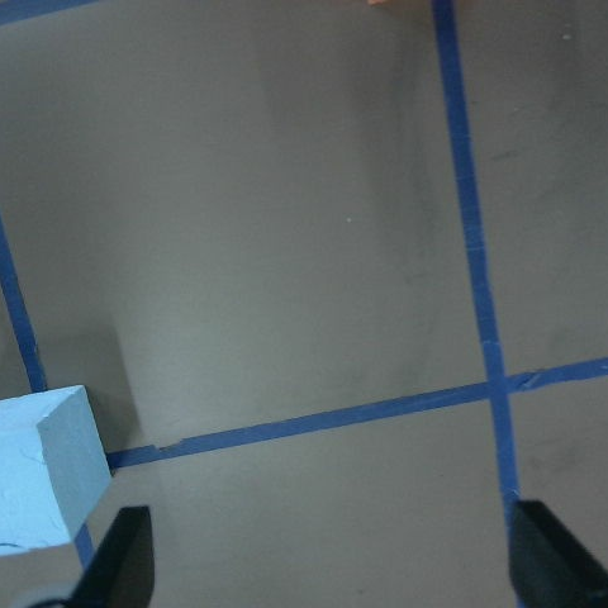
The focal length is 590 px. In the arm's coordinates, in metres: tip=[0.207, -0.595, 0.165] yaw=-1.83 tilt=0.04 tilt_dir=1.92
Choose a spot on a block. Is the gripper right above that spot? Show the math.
Block: pixel (18, 474)
Going straight down, the gripper lands at: (316, 371)
Offset right in the image ~ -0.139 m
Offset up in the image ~ -0.032 m
Image right, in the arm's axes = (cos(yaw), sin(yaw)) = (cos(-1.83), sin(-1.83)) = (-0.256, -0.967)
Image up, in the arm's axes = (-sin(yaw), cos(yaw)) = (0.967, -0.256)
Move = offset right * image right + offset up * image up = -0.139 * (-0.256, -0.967) + (-0.032) * (0.967, -0.256) = (0.005, 0.143) m
Goal = tip + move = (0.207, -0.595) + (0.005, 0.143) = (0.212, -0.452) m
Distance to move = sqrt(0.005**2 + 0.143**2) = 0.143 m
Lined up (within 0.02 m)? 0.143 >= 0.02, so no
